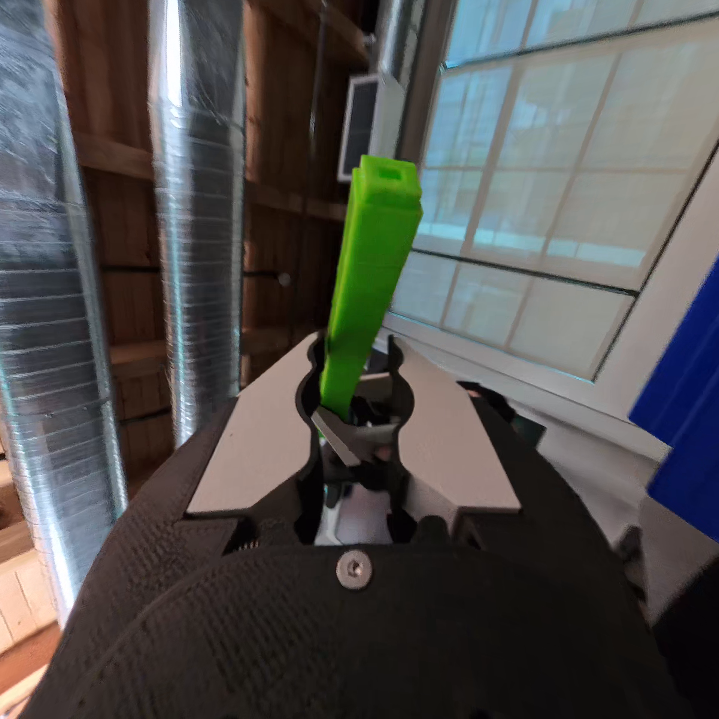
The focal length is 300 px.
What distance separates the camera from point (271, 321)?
3.168m

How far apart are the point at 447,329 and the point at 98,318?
275.6 centimetres

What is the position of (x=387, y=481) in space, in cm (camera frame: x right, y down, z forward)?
(2.1, 9.2, 22.9)

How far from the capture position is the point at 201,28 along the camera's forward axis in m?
1.366

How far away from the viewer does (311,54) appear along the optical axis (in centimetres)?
246.1

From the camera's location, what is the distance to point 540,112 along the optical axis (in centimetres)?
231.5

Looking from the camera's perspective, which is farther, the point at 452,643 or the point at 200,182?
the point at 200,182

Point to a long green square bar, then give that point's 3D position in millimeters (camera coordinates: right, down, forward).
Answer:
(373,268), at (5, -30, 98)

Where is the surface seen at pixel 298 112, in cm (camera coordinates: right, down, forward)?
(-51.6, -208.4, 254.2)

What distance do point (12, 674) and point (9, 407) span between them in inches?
99.74

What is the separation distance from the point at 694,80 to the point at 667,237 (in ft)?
2.914

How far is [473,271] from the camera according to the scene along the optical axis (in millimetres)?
2853

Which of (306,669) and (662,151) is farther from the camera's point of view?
(662,151)

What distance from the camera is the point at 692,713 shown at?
22.3cm

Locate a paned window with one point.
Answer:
[545, 194]

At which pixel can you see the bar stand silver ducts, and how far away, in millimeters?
[194,233], 1645 millimeters

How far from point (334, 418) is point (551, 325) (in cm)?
285.1

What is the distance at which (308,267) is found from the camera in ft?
10.426

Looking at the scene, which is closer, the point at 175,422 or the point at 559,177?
the point at 175,422

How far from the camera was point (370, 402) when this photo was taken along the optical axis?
0.243m
